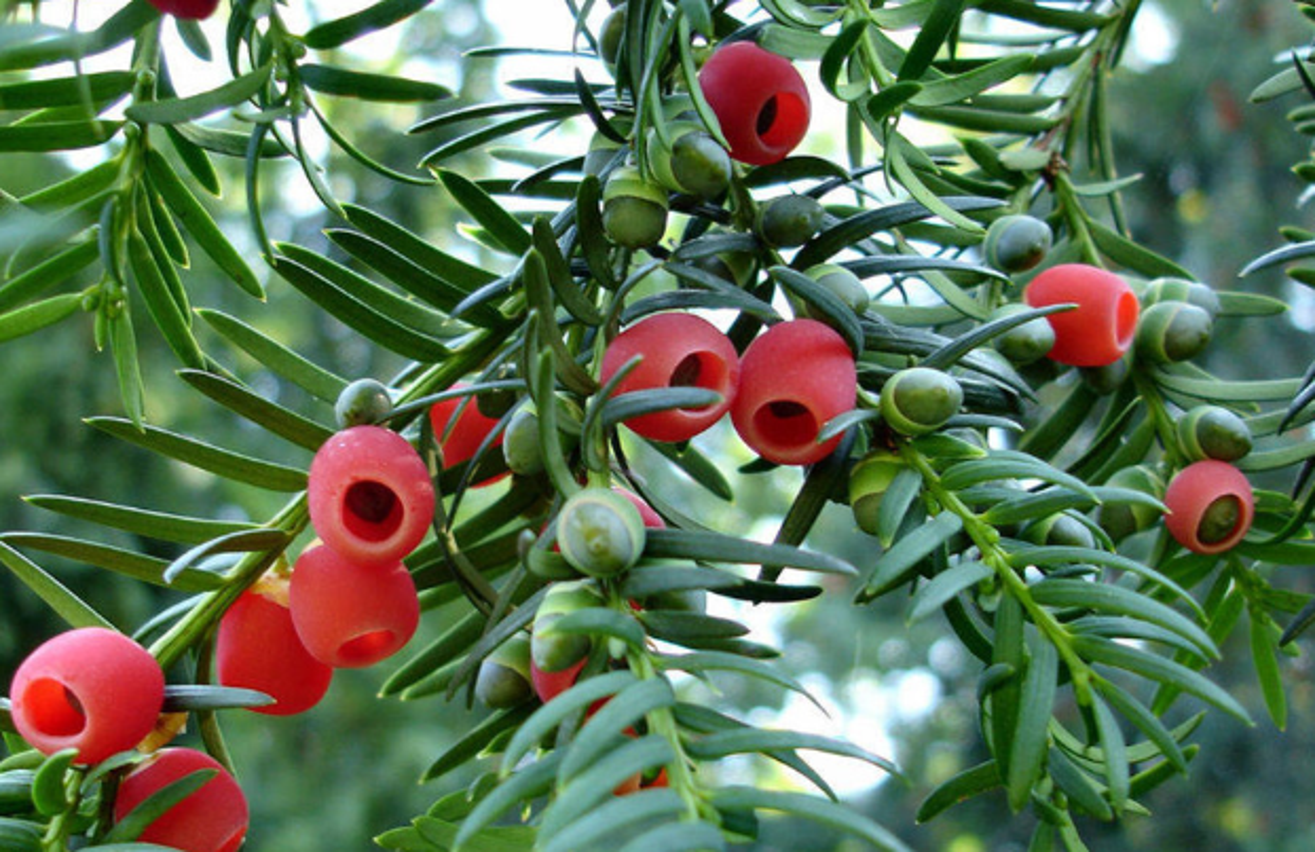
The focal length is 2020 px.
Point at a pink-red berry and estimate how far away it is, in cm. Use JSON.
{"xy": [371, 495], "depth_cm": 15.9}
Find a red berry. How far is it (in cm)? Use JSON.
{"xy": [793, 390], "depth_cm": 14.9}
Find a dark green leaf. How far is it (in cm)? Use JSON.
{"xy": [204, 455], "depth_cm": 16.5}
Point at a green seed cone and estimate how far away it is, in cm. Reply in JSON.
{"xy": [601, 531], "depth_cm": 13.5}
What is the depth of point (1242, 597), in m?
0.189
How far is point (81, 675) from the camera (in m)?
0.150
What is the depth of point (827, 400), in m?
0.150
